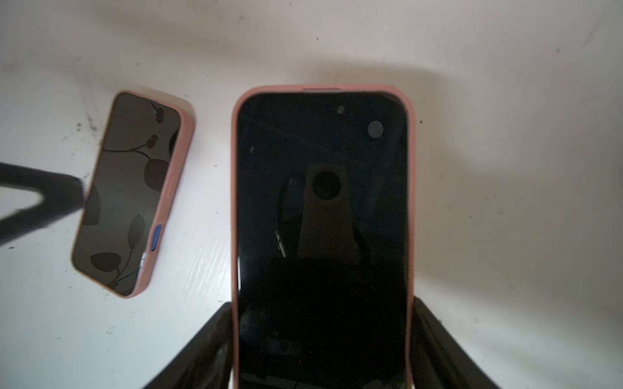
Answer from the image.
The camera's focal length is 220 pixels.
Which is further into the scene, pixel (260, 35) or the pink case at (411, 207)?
Pixel (260, 35)
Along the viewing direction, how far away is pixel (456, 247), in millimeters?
139 mm
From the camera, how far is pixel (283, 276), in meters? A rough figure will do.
0.09 m
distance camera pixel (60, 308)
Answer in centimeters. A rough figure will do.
20 cm
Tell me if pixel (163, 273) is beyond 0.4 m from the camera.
No
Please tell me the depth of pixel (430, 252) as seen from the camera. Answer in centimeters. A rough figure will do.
14 cm
